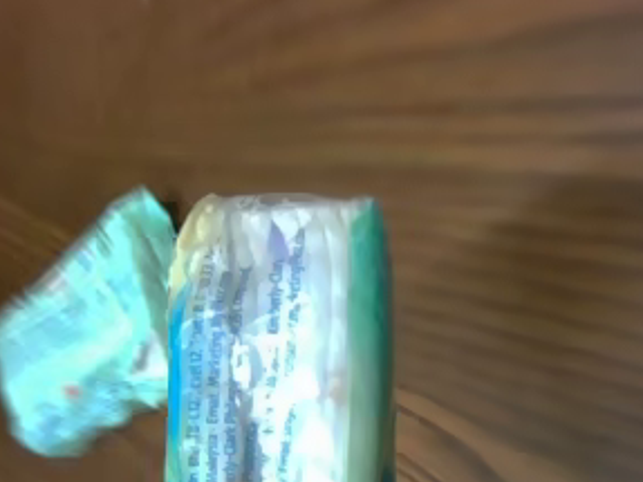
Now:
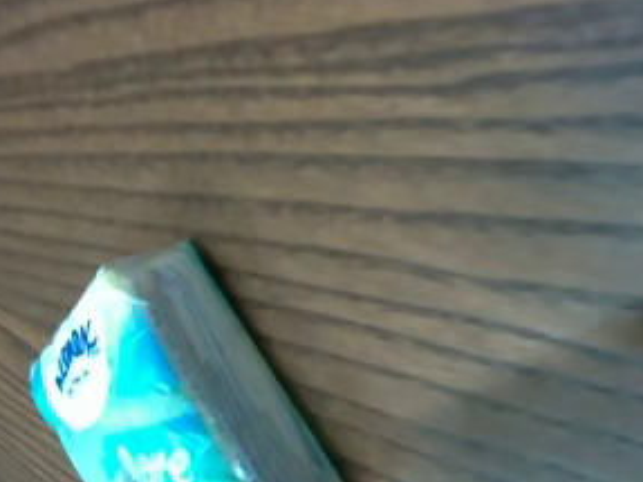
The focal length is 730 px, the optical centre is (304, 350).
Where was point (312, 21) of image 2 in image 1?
out of view
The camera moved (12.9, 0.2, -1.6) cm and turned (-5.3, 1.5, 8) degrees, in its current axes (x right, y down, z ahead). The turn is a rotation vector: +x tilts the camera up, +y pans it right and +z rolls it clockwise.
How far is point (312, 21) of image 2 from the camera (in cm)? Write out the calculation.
Same point in image 1: out of view, so can't triangulate
Depth ≈ 12.9 cm
